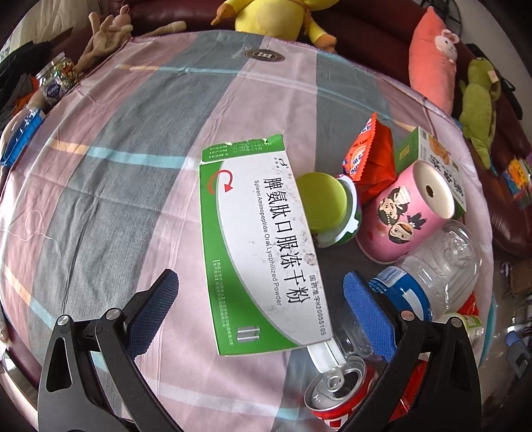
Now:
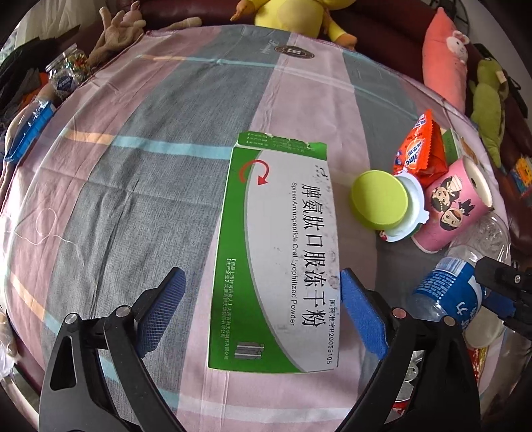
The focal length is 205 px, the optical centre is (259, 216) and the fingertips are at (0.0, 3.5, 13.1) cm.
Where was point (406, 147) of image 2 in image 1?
[352, 155]
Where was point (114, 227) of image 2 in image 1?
[84, 226]
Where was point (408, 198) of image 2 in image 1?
[347, 203]
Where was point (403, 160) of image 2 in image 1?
[348, 169]
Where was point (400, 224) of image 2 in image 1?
[333, 230]
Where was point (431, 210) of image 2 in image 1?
[378, 222]
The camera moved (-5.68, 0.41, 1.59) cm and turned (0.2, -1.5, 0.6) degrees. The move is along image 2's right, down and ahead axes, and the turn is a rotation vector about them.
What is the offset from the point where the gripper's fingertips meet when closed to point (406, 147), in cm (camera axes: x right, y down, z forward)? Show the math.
Match in image 1: (352, 155)
Lens distortion: too large to triangulate
Depth ≈ 15.8 cm
Right of the camera ≈ 14.8 cm
Down from the camera ≈ -6.9 cm
Offset = (right, down, depth) - fingertips = (14.8, -6.9, 15.8) - (0.0, 3.5, 13.1) = (14.8, -10.4, 2.7) cm
Is that point where the fingertips would close? no
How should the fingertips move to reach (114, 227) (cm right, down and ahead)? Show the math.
Match in image 1: (84, 226)
Lens distortion: too large to triangulate
Depth ≈ 15.2 cm
Right of the camera ≈ -13.1 cm
Down from the camera ≈ 1.0 cm
Offset = (right, down, depth) - fingertips = (-13.1, 1.0, 15.2) - (0.0, 3.5, 13.1) = (-13.1, -2.5, 2.1) cm
Is that point where the fingertips would close? no
